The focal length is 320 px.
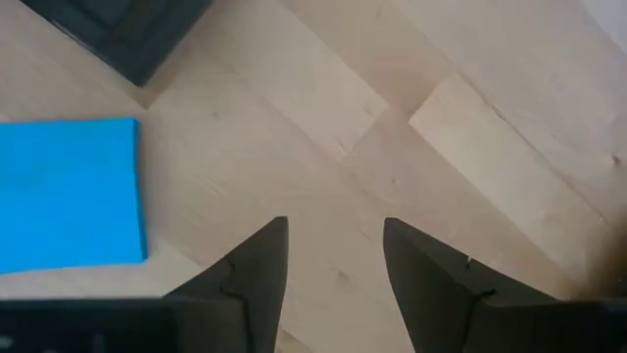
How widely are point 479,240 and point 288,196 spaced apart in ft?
0.411

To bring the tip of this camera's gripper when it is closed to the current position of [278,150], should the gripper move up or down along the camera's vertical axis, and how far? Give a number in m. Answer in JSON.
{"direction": "up", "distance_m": 0.034}

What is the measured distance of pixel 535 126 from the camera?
0.207 m

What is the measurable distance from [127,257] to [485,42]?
24.6cm

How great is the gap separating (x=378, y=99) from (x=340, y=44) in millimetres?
39

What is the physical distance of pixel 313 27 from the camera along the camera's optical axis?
0.185m

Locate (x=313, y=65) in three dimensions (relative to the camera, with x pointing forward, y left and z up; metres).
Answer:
(0.186, -0.001, 0.065)

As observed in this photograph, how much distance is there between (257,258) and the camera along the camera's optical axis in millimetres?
70

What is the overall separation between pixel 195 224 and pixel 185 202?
0.013 metres

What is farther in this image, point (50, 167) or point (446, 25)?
point (446, 25)

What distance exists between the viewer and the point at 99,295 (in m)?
0.172

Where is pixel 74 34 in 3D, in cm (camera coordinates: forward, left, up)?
(16.4, 12.3, 7.4)

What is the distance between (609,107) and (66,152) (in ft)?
1.094

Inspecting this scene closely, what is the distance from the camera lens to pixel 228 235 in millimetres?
181

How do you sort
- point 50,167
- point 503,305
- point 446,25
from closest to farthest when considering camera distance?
point 503,305 → point 50,167 → point 446,25

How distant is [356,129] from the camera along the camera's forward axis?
0.190 metres

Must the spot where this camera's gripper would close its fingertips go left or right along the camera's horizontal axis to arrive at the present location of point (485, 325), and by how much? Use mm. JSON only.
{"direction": "right", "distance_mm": 18}

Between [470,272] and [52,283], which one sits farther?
[52,283]

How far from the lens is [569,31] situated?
0.684 feet

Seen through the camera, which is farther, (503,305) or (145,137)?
(145,137)

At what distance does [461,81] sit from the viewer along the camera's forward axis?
0.199 meters

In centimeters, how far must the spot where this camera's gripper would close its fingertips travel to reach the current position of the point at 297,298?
9.6

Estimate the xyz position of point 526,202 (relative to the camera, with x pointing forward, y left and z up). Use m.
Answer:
(0.207, -0.140, -0.016)

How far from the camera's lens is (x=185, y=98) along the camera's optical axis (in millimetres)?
177

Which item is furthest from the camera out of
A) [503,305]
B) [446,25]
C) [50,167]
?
[446,25]

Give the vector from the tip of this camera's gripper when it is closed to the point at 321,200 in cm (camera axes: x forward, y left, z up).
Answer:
(7.9, 0.5, 0.5)

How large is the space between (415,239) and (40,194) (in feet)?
0.605
